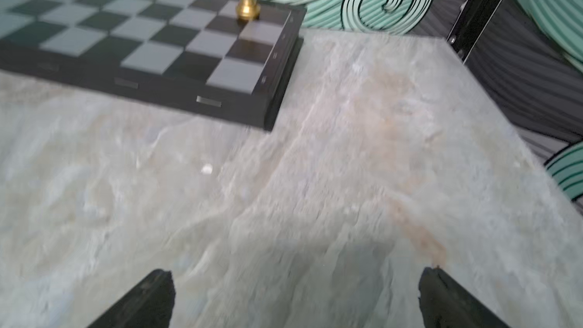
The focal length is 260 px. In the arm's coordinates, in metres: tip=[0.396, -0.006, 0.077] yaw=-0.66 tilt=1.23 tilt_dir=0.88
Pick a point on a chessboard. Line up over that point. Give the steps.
Chessboard: at (147, 40)
Going straight down, the gripper lands at: (283, 323)
Offset right in the picture ≈ -0.147 m
Offset up in the picture ≈ 0.217 m
Picture right, in the arm's axes = (cos(yaw), sin(yaw)) = (cos(-0.66), sin(-0.66)) = (0.790, -0.613)
Picture up, in the arm's axes = (-sin(yaw), cos(yaw)) = (0.613, 0.790)
Move = offset right × picture right + offset up × picture up = -0.147 × (0.790, -0.613) + 0.217 × (0.613, 0.790) = (0.017, 0.262) m
Goal = tip + move = (0.396, -0.006) + (0.017, 0.262) = (0.413, 0.256) m
Length of the move = √(0.017² + 0.262²) = 0.263 m
Lined up already (within 0.02 m)? 0.263 ≥ 0.02, so no
